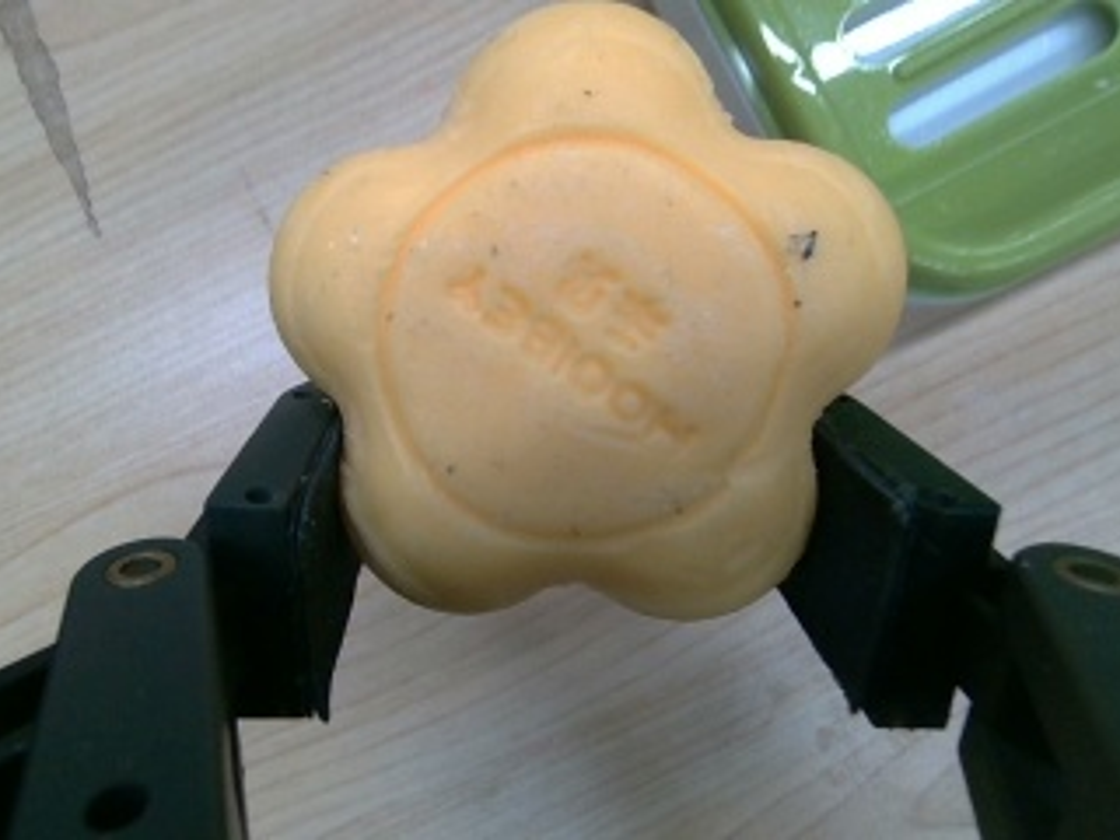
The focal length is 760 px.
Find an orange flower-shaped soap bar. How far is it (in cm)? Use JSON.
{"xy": [589, 285], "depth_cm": 6.9}
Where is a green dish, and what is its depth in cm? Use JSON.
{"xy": [1027, 113], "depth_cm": 13.5}
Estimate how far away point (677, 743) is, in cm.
15.4
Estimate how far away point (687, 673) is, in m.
0.154
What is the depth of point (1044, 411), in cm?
14.5
